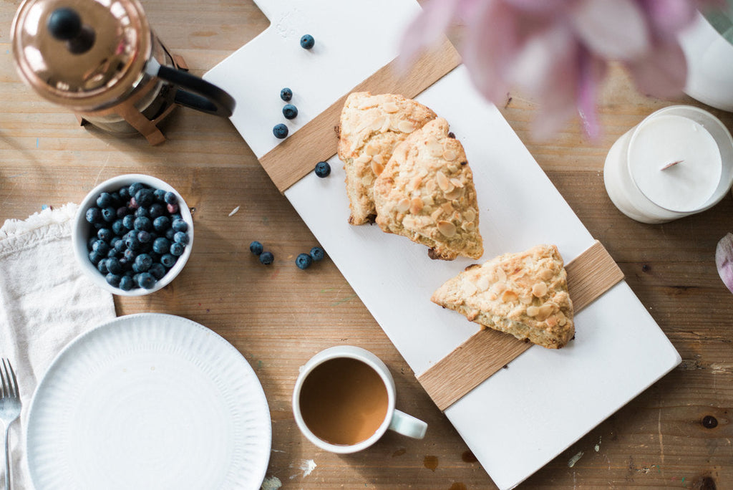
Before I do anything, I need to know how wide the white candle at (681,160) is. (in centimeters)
Around 8.0 cm
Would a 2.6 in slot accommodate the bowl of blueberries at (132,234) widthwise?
No
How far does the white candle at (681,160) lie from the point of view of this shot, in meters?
Around 0.701 m
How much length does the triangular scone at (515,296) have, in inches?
Around 4.6 in
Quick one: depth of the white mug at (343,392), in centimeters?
Around 70.1 cm
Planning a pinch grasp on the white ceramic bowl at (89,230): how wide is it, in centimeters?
Around 10.4 cm
